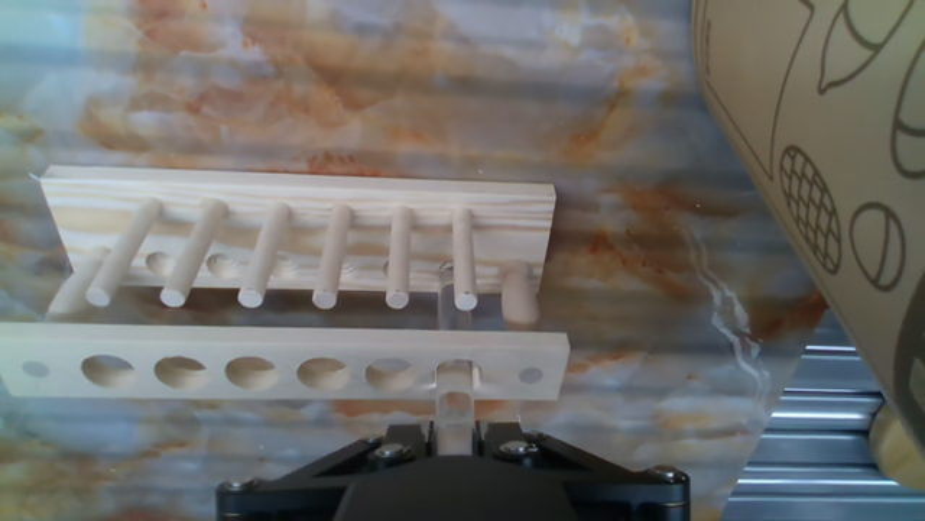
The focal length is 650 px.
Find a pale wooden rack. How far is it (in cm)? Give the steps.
Pixel: (175, 230)
Endpoints: (66, 281), (534, 291)
Apparent size = sqrt((534 - 66)^2 + (291 - 281)^2) = 468 px
Actual size ≈ 21.8 cm
Depth = focal length * actual size / apparent size = 650 * 21.8 / 468 = 30.3 cm
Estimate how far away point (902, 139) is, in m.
0.139
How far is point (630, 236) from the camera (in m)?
0.346
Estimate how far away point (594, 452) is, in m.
0.462
